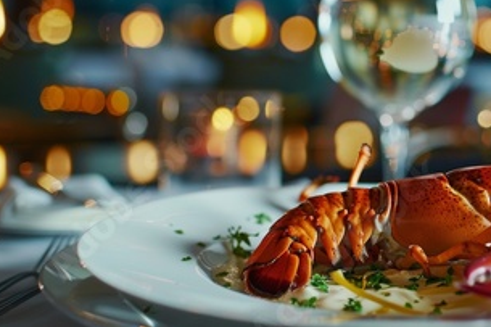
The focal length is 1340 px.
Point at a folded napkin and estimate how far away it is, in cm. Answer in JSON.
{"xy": [65, 195], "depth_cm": 112.5}
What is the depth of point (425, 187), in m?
0.940
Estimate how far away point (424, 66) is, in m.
1.183
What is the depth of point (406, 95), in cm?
119.6
